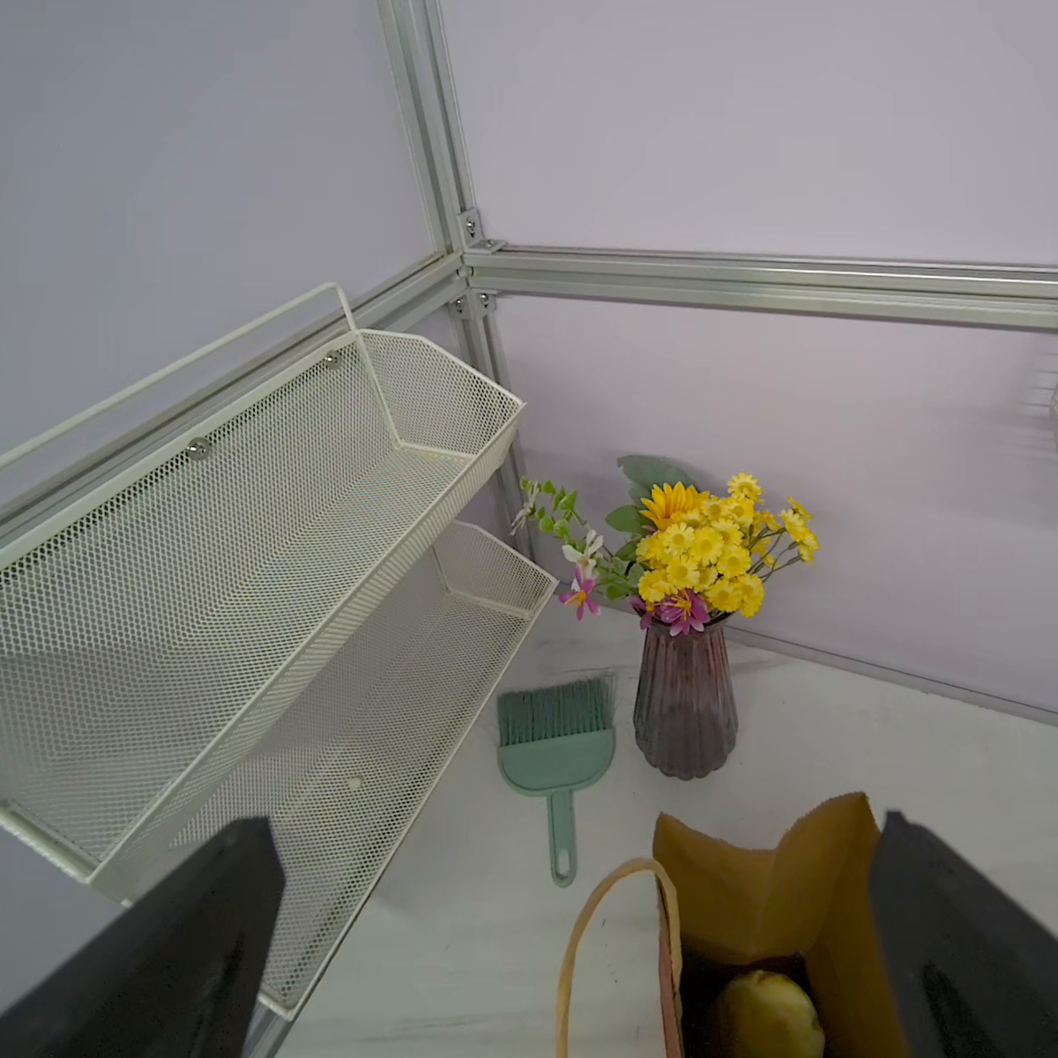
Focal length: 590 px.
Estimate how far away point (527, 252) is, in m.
0.545
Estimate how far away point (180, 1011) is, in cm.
7.4
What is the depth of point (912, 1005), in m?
0.087
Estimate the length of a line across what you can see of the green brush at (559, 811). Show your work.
Real size ≈ 18.6 cm
Opposite edges: (552, 688), (564, 886)
Apparent size = √((564 − 552)² + (886 − 688)²) = 198 px
